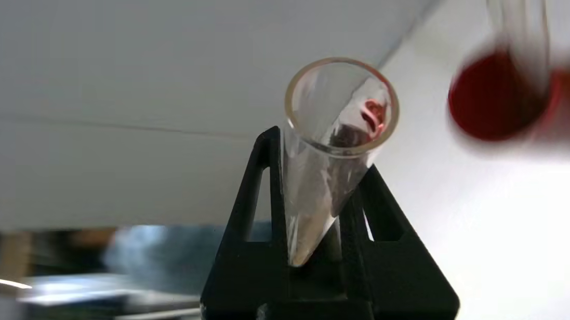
Range to the point at <75, 206>?
A: 35 centimeters
B: 71 centimeters
Answer:
B: 71 centimeters
Camera distance of the point at <433, 54>?
A: 41 centimeters
B: 15 centimeters
C: 29 centimeters
D: 21 centimeters
Answer:
A: 41 centimeters
How distant is the point at <163, 108> from the point at <433, 54>?
A: 81 centimeters
B: 37 centimeters
C: 177 centimeters
D: 17 centimeters
Answer:
B: 37 centimeters
I'd like the distance from the camera to the point at <163, 108>.
A: 30 centimeters
B: 81 centimeters
C: 49 centimeters
Answer:
C: 49 centimeters
Tell me the distance from the viewpoint to the point at <108, 33>.
A: 37 centimeters
B: 123 centimeters
C: 67 centimeters
Answer:
A: 37 centimeters
